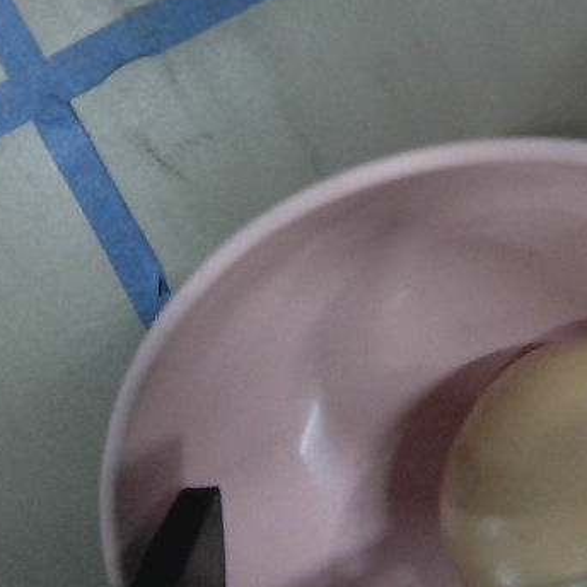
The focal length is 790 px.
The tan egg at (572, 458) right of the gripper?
yes
